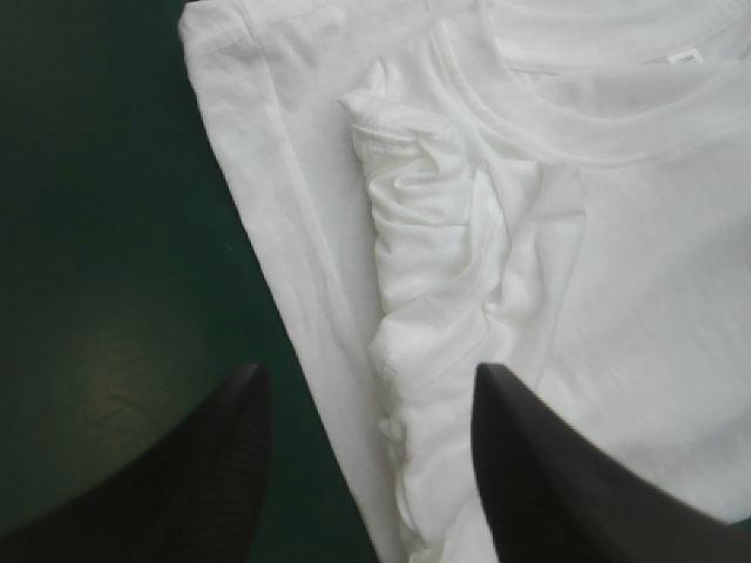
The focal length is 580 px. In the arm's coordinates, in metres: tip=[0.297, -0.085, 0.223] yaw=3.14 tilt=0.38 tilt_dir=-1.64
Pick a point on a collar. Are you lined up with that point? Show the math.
Collar: pixel (587, 117)
Where the gripper would land: (366, 327)
Offset right in the picture ≈ 0.103 m
Offset up in the picture ≈ 0.092 m
Picture right, in the arm's axes = (cos(yaw), sin(yaw)) = (cos(3.14), sin(3.14)) = (-1.000, 0.002)
Picture up, in the arm's axes = (-sin(yaw), cos(yaw)) = (-0.002, -1.000)
Move = offset right × picture right + offset up × picture up = 0.103 × (-1.000, 0.002) + 0.092 × (-0.002, -1.000) = (-0.103, -0.092) m
New position = tip + move = (0.297, -0.085) + (-0.103, -0.092) = (0.194, -0.177) m
Distance to move = √((-0.103)² + (-0.092)²) = 0.138 m
Lined up (within 0.02 m)? 0.138 ≥ 0.02, so no
